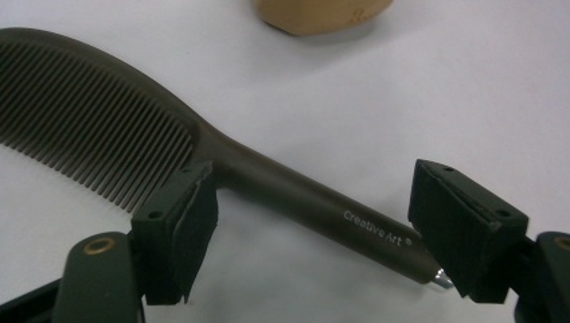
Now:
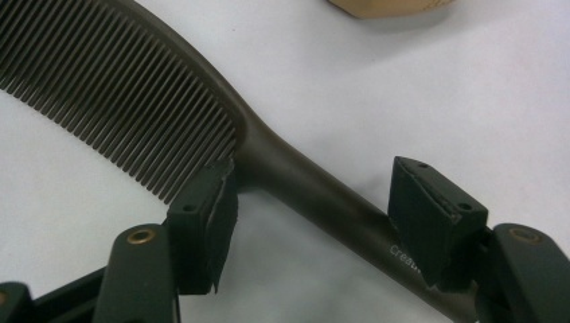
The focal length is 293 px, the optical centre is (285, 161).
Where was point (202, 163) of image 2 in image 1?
[161, 171]
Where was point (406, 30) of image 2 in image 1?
[339, 42]
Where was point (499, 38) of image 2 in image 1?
[420, 43]
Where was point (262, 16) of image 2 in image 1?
[209, 41]
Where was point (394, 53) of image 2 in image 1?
[331, 62]
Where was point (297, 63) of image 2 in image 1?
[245, 78]
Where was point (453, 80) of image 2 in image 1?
[386, 80]
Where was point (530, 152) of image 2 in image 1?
[464, 136]
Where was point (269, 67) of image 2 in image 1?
[219, 84]
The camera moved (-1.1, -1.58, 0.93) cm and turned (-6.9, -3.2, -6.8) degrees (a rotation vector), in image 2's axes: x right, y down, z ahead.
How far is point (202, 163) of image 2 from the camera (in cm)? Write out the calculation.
In image 1: (161, 171)
Lens distortion: small
Corrected for the turn = (161, 171) rotated by (6.9, 3.2, 6.8) degrees = (181, 122)
Parallax in y = 122 - 163 = -41 px
Pixels from centre = 122 - 161 = -39 px
Depth = (focal length * move down - pixels from centre * move ahead) / parallax = (293 * (-1.58) - (-39) * 0.93) / (-41) = (-462.94 - (-36.27)) / (-41) = -426.67 / (-41) = 10.4 cm
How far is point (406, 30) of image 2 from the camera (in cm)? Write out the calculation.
In image 1: (339, 42)
Lens distortion: small
Corrected for the turn = (339, 42) rotated by (6.9, 3.2, 6.8) degrees = (377, 6)
Parallax in x = 377 - 406 = -29 px
Pixels from centre = 377 - 285 = 92 px
Depth = (focal length * move right - pixels from centre * move ahead) / parallax = (293 * (-1.1) - 92 * 0.93) / (-29) = (-322.3 - 85.56) / (-29) = -407.86 / (-29) = 14.1 cm
